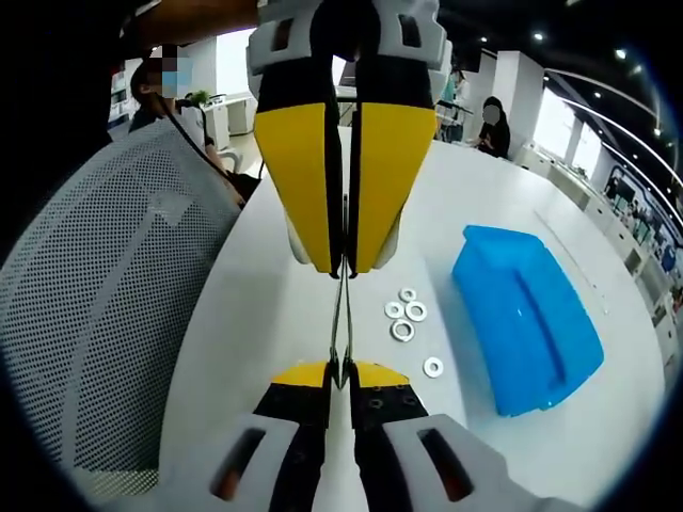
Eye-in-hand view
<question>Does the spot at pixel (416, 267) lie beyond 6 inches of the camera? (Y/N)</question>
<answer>Y</answer>
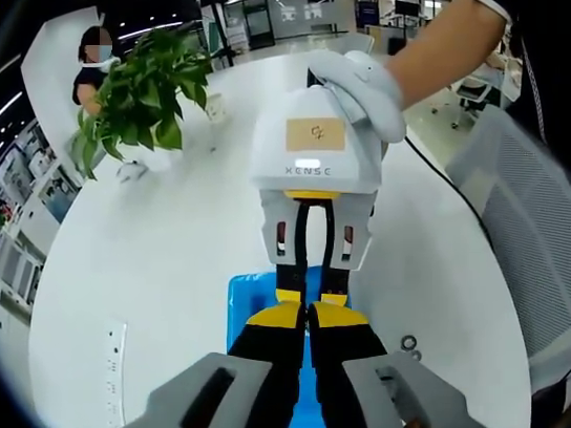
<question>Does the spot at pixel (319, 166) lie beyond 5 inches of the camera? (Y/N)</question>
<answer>N</answer>
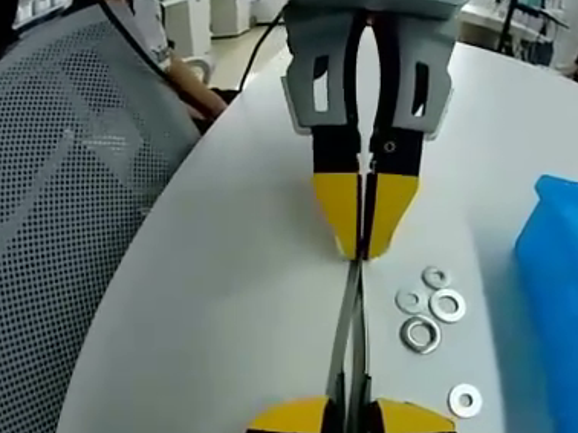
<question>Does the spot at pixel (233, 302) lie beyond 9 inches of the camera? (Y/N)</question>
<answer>N</answer>
